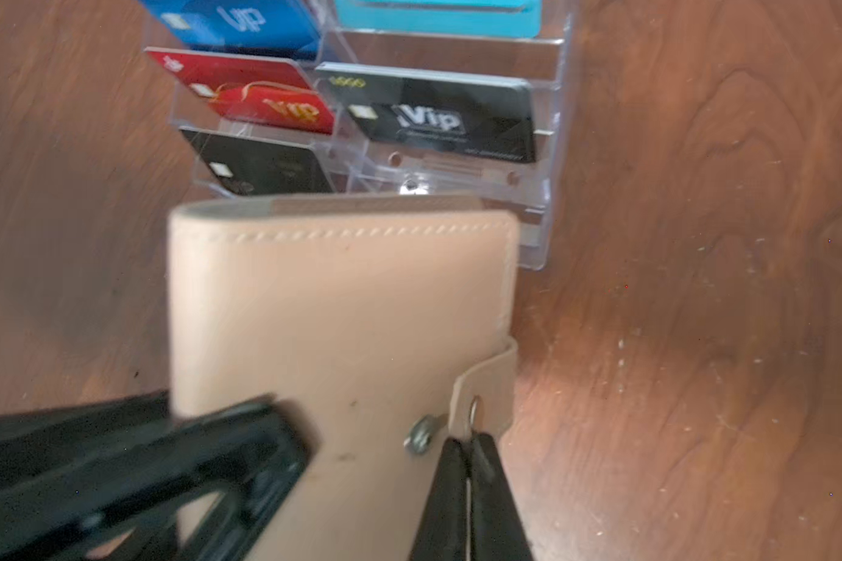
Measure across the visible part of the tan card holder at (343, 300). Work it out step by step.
True size ≈ 7.5 cm
Edge pixels: (171, 397), (511, 397)
Size in pixels = 511 − 171 = 340 px
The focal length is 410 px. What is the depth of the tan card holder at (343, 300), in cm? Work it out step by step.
Depth = focal length × true size ÷ size in pixels = 410 × 7.5 ÷ 340 = 9.0 cm
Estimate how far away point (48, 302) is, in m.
0.292
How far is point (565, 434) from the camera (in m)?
0.193
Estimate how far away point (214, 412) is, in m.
0.080
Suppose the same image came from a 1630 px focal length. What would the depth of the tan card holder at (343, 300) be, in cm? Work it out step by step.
Depth = focal length × true size ÷ size in pixels = 1630 × 7.5 ÷ 340 = 36.0 cm
